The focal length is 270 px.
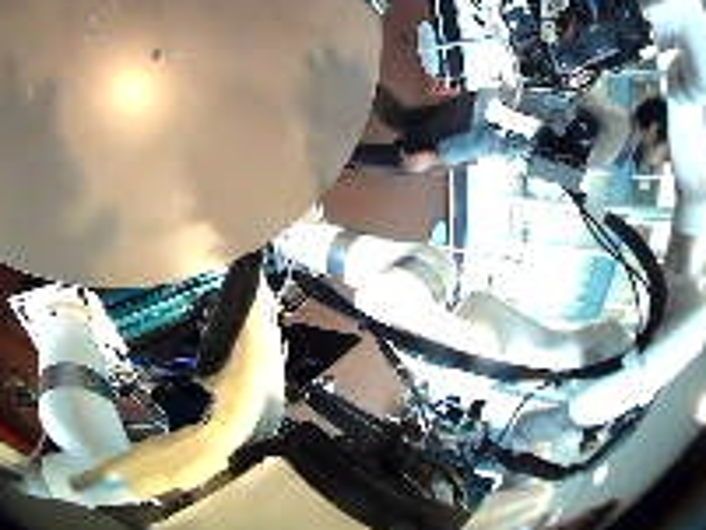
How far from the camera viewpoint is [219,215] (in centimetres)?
33.3

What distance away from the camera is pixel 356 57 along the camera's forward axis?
41.1cm

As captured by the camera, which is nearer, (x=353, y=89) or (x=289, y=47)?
(x=289, y=47)

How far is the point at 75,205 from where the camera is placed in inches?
7.58

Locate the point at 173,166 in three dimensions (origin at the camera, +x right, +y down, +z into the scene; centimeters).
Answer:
(-21.3, -9.9, 25.9)

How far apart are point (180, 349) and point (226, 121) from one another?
0.403m

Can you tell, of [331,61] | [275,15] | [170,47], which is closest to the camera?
[170,47]

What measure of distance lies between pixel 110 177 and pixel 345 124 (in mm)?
401

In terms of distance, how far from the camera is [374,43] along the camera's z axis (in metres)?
0.435

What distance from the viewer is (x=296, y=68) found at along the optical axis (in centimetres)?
32.4

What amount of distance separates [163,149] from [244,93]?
0.135 metres

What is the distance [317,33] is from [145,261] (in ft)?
1.461

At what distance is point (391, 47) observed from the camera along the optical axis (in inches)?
64.15

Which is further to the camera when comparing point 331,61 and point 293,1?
point 331,61

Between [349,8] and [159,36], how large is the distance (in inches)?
15.19

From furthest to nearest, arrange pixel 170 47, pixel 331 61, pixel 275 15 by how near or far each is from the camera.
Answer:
pixel 331 61, pixel 275 15, pixel 170 47

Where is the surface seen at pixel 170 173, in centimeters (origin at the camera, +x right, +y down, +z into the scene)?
(-21.6, -9.0, 25.9)

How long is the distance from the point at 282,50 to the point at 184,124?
0.635 feet

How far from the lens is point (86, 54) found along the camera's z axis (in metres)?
0.123

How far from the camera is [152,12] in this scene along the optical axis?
0.145 meters

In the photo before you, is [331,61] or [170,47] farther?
[331,61]

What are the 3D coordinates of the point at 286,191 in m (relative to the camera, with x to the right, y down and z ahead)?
(-0.105, -0.111, 0.403)

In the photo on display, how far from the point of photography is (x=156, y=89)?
19.9 centimetres
